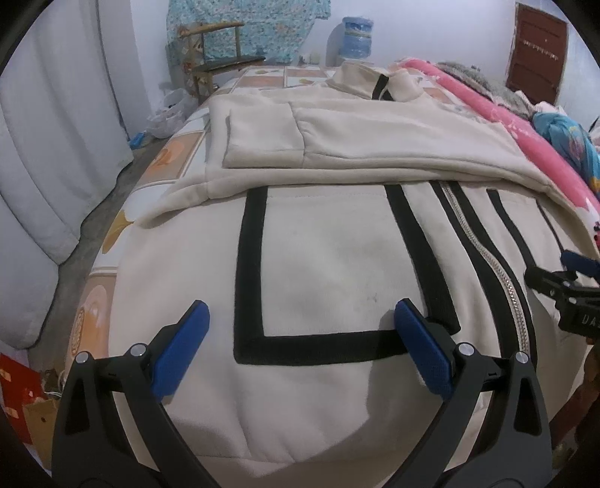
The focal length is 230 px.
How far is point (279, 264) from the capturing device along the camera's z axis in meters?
0.139

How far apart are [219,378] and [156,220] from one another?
5.00 inches

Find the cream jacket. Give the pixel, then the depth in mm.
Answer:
(338, 263), 140 mm

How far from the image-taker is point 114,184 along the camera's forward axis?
1068mm

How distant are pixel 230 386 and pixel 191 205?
13.8 centimetres

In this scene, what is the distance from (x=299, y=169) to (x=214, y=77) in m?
2.154

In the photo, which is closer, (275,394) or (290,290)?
(275,394)

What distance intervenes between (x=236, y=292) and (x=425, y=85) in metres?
0.703

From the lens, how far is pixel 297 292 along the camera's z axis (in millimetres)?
128

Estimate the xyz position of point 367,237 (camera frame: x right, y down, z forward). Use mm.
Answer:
(44, -2, 152)

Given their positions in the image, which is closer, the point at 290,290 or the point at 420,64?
the point at 290,290

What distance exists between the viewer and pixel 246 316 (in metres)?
0.118

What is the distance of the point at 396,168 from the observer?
0.189 meters

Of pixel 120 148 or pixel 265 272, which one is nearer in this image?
pixel 265 272

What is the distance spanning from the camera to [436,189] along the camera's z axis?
0.617ft

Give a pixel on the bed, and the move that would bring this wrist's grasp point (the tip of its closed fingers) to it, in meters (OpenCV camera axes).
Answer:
(169,161), offset (-0.152, -0.124, 0.091)

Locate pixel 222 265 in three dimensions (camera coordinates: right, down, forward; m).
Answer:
(-0.050, 0.016, 0.138)

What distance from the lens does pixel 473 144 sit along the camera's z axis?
23.7cm

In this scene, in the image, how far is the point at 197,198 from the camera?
0.171m
